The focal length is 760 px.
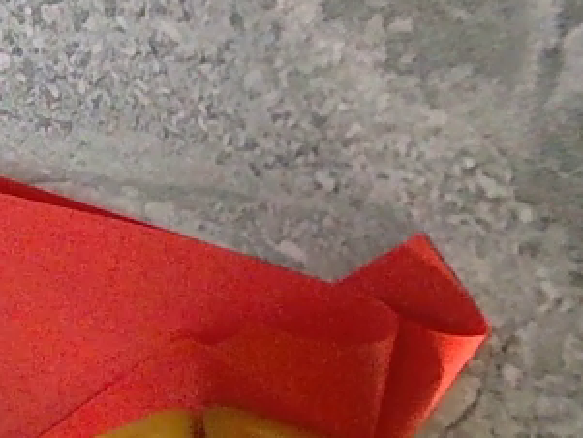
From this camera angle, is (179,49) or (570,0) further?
(179,49)

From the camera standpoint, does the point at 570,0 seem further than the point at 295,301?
No

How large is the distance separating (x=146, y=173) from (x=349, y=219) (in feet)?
0.09

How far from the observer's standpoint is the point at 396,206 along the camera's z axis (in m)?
0.07

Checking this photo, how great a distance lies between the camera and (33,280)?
105 mm

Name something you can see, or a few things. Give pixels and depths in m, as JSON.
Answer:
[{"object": "sheet", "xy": [101, 311], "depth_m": 0.099}]

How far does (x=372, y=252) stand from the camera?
0.07m

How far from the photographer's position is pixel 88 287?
3.88 inches

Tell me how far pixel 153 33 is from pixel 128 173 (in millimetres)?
18

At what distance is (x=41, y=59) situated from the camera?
0.303 feet

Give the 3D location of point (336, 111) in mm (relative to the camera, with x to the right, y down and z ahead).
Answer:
(4, -10, 72)

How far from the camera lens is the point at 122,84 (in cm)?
8.6

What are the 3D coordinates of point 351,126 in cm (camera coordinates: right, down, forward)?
(0.5, -0.9, 7.1)

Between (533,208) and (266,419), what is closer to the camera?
(533,208)

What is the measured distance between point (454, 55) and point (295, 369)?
1.47 inches

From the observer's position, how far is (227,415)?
8.8 centimetres

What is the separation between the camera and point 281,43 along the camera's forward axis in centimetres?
7.2
